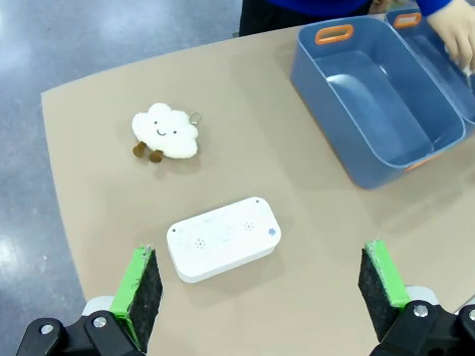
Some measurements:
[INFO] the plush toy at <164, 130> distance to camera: 496 millimetres
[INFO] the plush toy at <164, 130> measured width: 90 millimetres
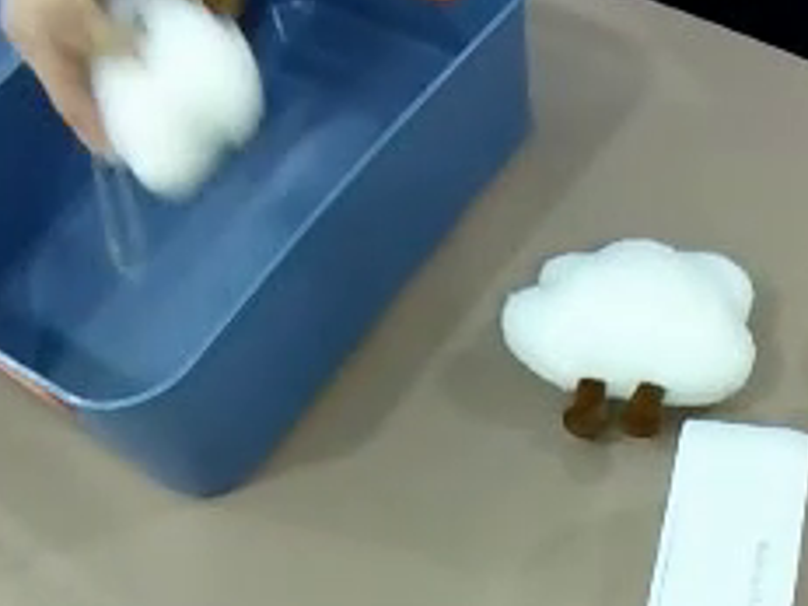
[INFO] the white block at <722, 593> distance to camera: 414 millimetres
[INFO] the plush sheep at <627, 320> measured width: 98 millimetres
